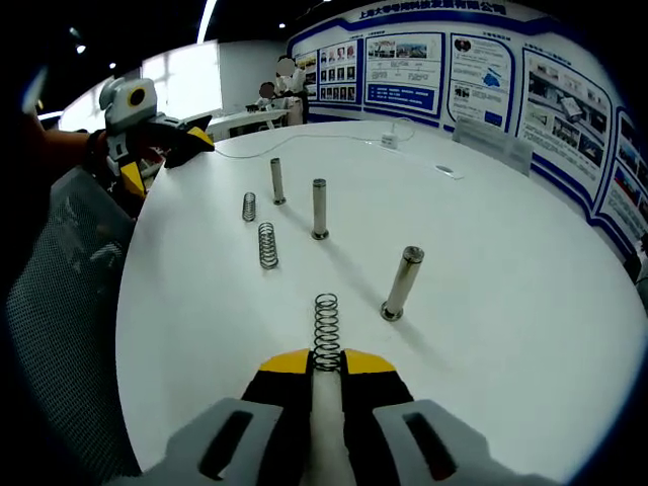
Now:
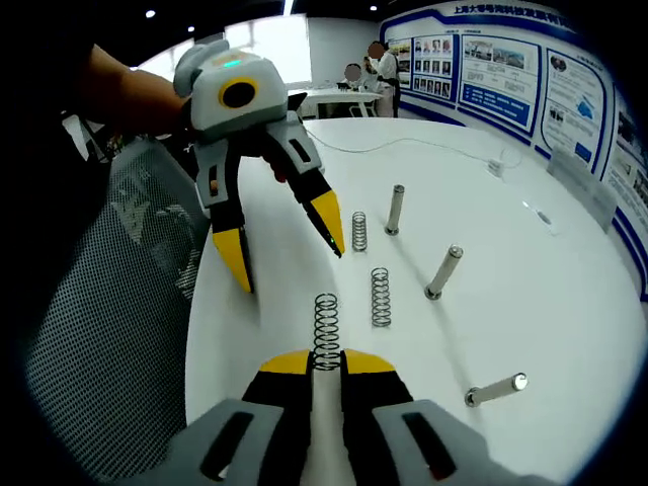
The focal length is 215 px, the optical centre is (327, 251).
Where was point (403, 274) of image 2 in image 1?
[291, 226]
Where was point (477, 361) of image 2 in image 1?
[382, 277]
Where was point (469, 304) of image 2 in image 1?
[360, 235]
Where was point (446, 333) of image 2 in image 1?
[338, 259]
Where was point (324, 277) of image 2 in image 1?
[222, 244]
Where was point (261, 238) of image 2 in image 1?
[172, 231]
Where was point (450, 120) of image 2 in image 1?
[354, 120]
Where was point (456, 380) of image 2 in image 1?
[361, 295]
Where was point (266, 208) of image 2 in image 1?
[177, 211]
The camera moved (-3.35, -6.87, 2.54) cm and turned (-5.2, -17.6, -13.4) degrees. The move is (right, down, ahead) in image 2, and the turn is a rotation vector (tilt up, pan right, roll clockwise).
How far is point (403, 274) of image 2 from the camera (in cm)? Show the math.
In image 1: (291, 226)
Lens distortion: small
With the camera's turn undone = (291, 226) rotated by (5.2, 17.6, 13.4) degrees = (366, 206)
Shift in y = 206 - 274 = -68 px
Pixels from centre = 206 - 251 = -45 px
Depth = (focal length * move down - pixels from centre * move ahead) / shift = (215 * (-6.87) - (-45) * 2.54) / (-68) = (-1477.05 - (-114.3)) / (-68) = -1362.75 / (-68) = 20.0 cm
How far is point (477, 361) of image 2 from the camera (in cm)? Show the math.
In image 1: (382, 277)
Lens distortion: too large to triangulate
Depth by eye: about 12.6 cm
